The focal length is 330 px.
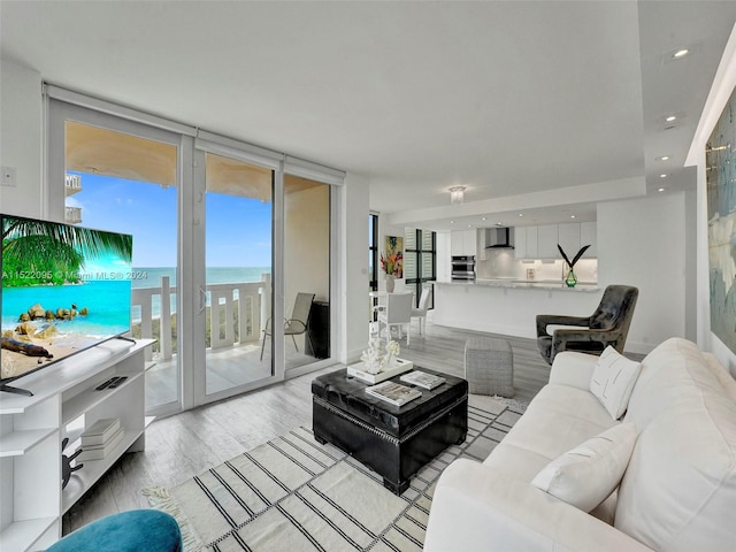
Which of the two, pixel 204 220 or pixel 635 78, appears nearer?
pixel 635 78

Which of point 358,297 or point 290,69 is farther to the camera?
point 358,297

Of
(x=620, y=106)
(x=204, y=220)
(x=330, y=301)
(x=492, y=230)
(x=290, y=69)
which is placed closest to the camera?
(x=290, y=69)

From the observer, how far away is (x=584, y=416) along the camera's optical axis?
6.01 feet

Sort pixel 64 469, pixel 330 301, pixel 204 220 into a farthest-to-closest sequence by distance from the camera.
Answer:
pixel 330 301, pixel 204 220, pixel 64 469

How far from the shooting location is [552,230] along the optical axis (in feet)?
22.4

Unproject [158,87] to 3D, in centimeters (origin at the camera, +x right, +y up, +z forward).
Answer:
(-143, 128, 221)

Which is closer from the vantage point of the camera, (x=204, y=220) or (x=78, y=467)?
(x=78, y=467)

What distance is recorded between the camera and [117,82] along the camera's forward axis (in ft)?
7.02

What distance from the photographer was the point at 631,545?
826 millimetres

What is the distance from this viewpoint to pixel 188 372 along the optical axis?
2.90 m

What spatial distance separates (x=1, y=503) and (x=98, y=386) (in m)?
0.60

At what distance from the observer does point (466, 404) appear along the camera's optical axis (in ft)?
7.67

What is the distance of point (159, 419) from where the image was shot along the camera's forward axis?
271 cm

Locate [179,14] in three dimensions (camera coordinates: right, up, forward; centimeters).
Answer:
(-90, 125, 155)

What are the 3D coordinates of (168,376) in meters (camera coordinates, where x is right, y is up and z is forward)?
(-1.78, -0.90, 2.90)

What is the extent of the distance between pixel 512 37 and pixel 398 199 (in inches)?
167

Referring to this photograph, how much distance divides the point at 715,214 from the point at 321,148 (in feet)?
10.2

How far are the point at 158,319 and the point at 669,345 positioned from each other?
3.67 m

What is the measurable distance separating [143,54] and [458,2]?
1.73 metres

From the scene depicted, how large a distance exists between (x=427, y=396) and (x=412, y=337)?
3898mm

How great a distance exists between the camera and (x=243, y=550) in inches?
58.4

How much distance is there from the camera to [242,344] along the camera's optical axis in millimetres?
3443
